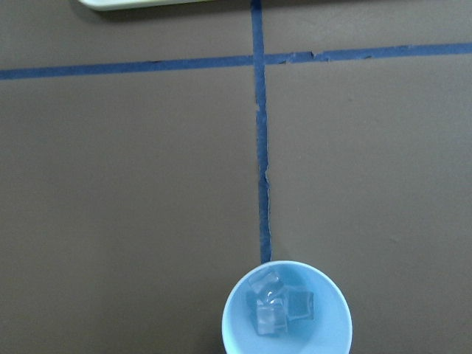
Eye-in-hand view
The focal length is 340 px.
For the ice near <271, 315>, the width is 2 cm.
From the viewpoint of this photo, the ice near <271, 315> is 28 cm away.
